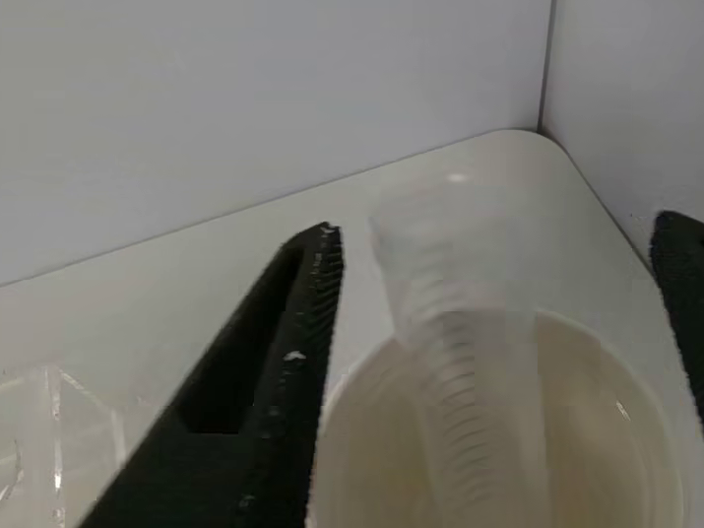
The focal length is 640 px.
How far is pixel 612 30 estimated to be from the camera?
219 mm

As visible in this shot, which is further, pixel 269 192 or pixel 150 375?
pixel 269 192

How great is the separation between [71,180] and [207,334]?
77 millimetres

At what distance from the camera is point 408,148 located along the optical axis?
299 millimetres

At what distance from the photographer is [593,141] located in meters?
0.262

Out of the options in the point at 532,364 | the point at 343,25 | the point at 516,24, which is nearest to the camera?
the point at 532,364

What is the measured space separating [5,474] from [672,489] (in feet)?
0.618

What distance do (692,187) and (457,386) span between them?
0.119 metres

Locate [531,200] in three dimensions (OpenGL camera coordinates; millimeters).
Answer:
(81, 29, -282)

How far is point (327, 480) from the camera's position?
13.7 centimetres

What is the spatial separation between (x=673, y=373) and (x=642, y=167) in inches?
3.11

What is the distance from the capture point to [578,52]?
0.816ft

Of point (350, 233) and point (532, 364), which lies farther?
point (350, 233)

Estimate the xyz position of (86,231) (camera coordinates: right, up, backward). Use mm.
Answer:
(-108, 13, -282)

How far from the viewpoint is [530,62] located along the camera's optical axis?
278mm

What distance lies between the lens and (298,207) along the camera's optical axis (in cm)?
29.7

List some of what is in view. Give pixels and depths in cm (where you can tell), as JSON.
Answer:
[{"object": "cup", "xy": [601, 473], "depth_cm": 13.7}, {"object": "empty clear tube", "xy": [454, 345]}]

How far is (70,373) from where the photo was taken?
267 millimetres
